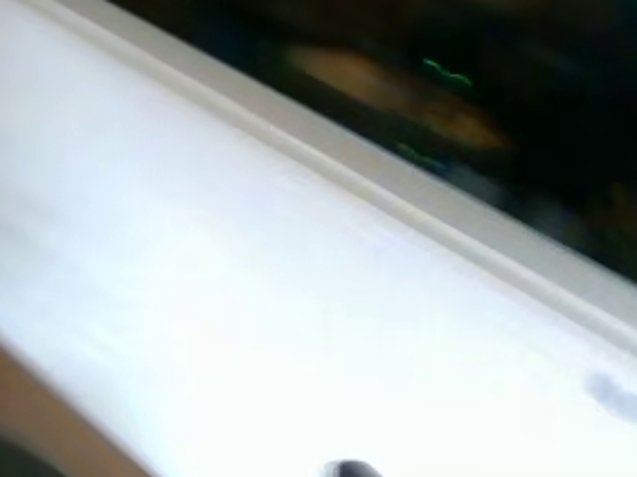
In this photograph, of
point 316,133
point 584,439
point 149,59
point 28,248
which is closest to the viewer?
point 584,439

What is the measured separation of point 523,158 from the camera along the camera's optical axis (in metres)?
2.20

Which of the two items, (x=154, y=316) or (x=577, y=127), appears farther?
(x=577, y=127)

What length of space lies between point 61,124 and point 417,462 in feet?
1.49

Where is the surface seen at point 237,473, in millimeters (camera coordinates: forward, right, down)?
(688, -77, 221)

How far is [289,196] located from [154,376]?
0.790ft

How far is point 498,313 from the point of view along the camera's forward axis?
22.04 inches

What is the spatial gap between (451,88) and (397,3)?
0.30 metres

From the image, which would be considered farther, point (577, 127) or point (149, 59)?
point (577, 127)

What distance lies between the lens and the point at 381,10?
2189mm

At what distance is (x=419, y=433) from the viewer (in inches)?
23.75

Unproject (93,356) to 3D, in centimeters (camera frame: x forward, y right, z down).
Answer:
(74.0, -23.5, 12.4)

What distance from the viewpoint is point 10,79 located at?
72.1cm

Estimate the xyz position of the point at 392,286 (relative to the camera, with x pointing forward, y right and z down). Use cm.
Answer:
(59.0, 5.5, 3.8)

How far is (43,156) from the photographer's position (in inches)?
28.38

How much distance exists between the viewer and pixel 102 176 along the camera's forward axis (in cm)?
69.4

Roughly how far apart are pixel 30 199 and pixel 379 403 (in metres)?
0.41

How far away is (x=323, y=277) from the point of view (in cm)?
61.4

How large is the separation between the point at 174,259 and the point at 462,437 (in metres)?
0.29

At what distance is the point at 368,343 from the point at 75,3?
0.42 meters

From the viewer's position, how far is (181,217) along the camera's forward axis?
2.174 feet

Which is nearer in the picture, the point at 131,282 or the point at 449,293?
the point at 449,293

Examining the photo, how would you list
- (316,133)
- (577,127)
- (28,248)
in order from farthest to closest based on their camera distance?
1. (577,127)
2. (28,248)
3. (316,133)
